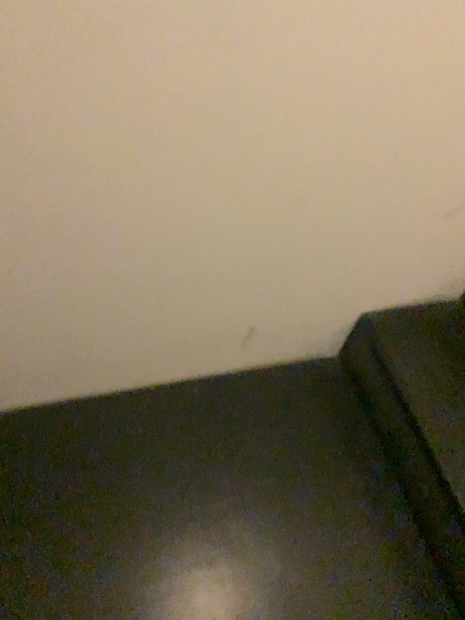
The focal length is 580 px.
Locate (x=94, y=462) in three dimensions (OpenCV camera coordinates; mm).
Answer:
(-288, 319, 1205)

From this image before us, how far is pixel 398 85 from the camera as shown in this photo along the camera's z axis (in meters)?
0.83

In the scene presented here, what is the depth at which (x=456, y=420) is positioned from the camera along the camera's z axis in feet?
3.90

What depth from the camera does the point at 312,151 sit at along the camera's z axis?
884 mm

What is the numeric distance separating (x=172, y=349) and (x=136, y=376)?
12 centimetres

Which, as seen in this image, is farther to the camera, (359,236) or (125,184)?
(359,236)

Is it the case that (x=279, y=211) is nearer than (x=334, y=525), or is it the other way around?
(x=279, y=211)

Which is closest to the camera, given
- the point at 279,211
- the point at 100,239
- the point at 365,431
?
the point at 100,239

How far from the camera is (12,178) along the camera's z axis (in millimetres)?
768

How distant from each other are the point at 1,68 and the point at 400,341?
0.99 m

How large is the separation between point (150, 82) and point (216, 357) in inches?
28.2

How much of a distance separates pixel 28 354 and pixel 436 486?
2.74 feet

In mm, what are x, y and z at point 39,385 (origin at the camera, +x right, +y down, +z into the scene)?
(-399, 156, 1194)

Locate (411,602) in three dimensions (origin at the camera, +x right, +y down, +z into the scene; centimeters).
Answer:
(35, 58, 113)

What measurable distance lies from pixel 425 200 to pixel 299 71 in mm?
416

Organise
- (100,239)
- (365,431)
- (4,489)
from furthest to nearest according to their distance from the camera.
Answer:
(365,431)
(4,489)
(100,239)

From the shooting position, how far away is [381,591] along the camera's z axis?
1.14 meters

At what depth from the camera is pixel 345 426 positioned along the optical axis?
1.36 meters

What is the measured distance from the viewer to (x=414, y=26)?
0.75 meters

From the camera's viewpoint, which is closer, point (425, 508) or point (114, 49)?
point (114, 49)

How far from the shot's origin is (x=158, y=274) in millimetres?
1019

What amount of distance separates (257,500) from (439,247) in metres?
0.65

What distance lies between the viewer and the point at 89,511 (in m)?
1.14
